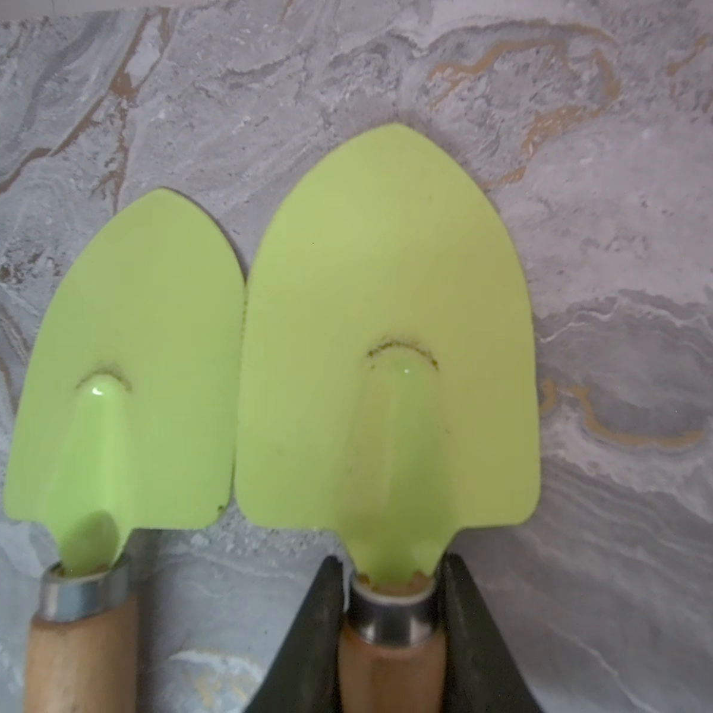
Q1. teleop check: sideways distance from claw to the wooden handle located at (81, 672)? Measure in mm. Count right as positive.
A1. -72

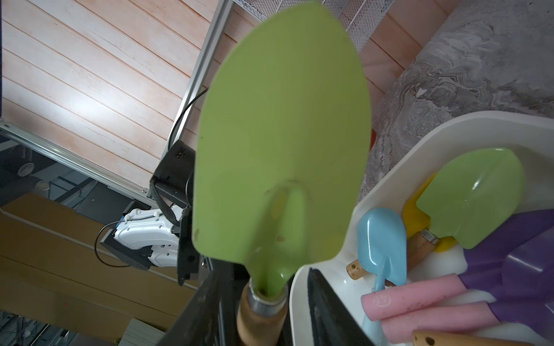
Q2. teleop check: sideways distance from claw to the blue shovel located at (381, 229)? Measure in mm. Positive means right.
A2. 152

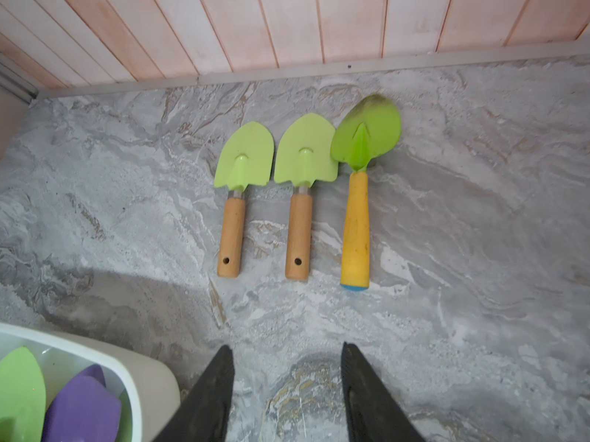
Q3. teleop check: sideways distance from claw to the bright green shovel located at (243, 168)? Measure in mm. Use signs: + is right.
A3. -56

